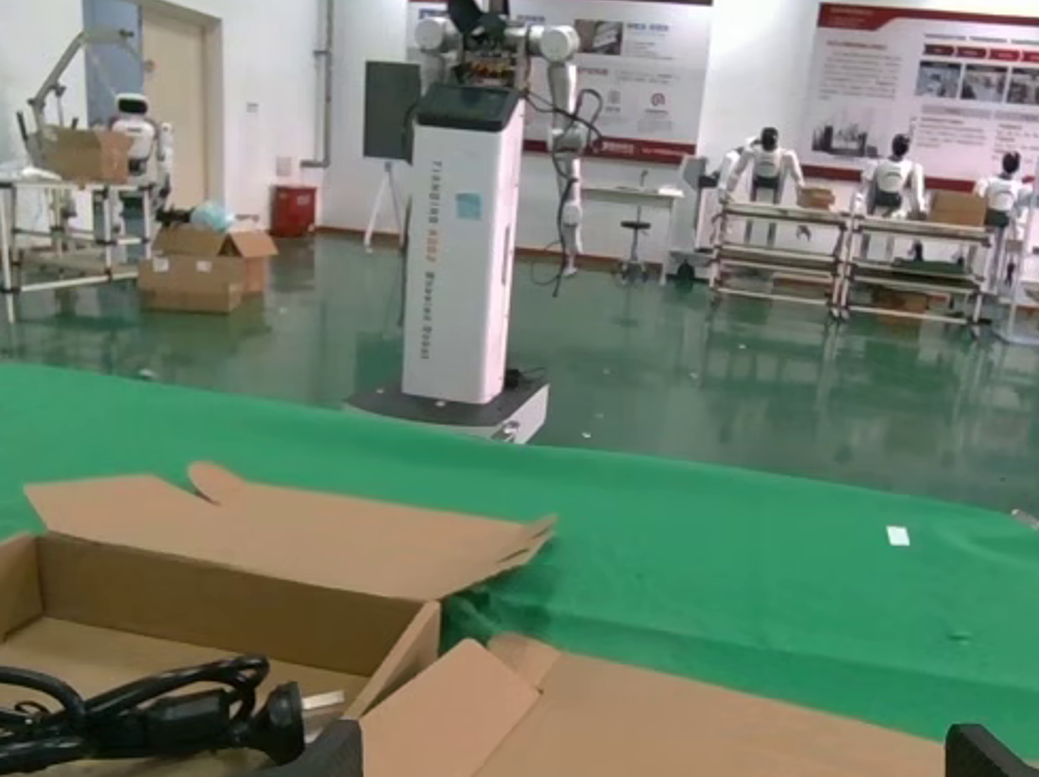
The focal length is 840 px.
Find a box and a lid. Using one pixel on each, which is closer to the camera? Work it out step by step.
Box: at (149, 578), depth ~ 47.4 cm
Lid: at (370, 546), depth ~ 57.4 cm
Comparison: 47.4 < 57.4
Answer: box
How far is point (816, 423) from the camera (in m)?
3.678
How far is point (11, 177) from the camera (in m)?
4.205
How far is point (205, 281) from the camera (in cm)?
474.0
